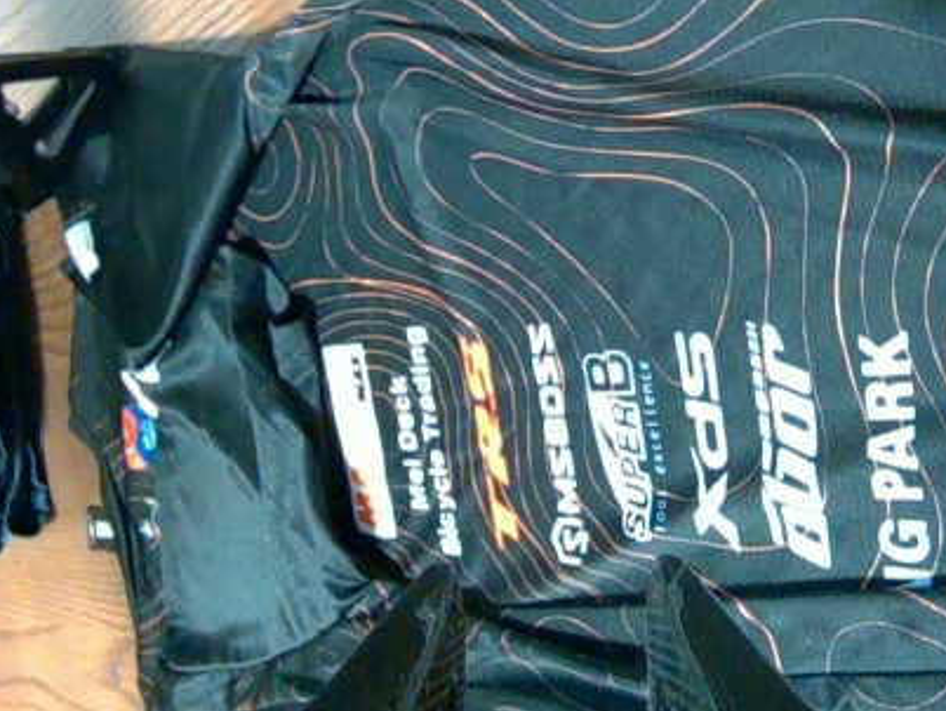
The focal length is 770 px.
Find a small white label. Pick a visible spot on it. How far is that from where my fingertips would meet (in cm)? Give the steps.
Where the fingertips would meet: at (549, 621), depth ≈ 9.5 cm
Small white label: at (351, 394), depth ≈ 32.8 cm
Forward = object depth − fingertip depth = 32.8 − 9.5 = 23.3 cm
Right of the fingertips ≈ -8.5 cm
Down from the fingertips ≈ -1.2 cm
Distance = √(forward² + right² + down²) = √(23.3² + (-8.5)² + (-1.2)²) = 24.8 cm
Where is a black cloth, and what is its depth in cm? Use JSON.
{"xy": [780, 224], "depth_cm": 21.0}
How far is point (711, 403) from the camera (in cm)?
23.2
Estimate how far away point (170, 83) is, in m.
0.36
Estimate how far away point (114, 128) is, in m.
0.39
